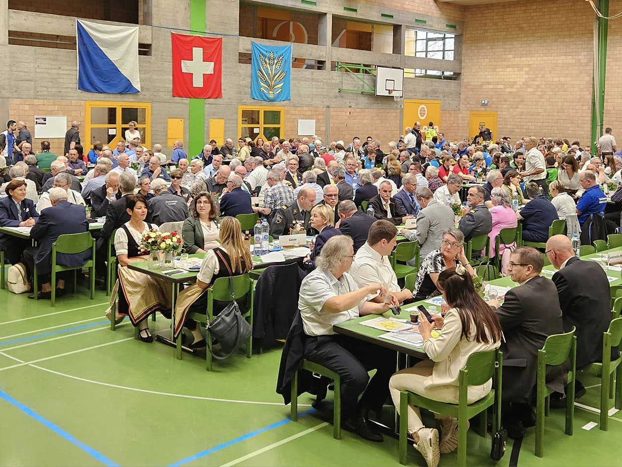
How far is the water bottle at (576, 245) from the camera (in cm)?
773.8
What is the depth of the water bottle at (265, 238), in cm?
769.1
